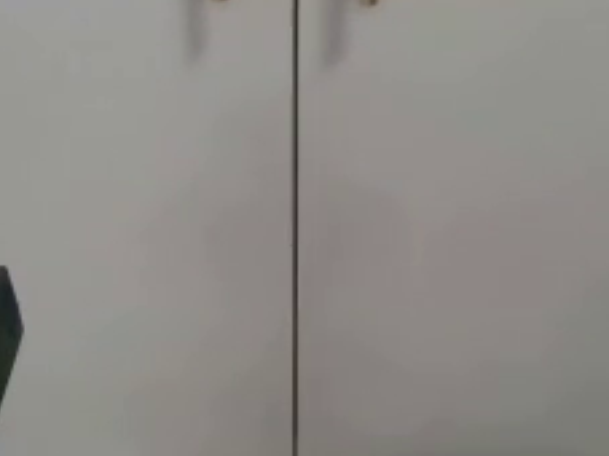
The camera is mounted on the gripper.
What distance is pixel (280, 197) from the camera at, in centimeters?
roughly 57.1 centimeters
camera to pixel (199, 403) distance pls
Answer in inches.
roughly 26.9 inches
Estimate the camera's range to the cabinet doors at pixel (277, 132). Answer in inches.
roughly 21.4 inches
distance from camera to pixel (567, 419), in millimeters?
roughly 671 millimeters
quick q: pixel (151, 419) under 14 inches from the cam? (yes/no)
no
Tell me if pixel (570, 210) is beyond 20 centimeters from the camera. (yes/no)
yes
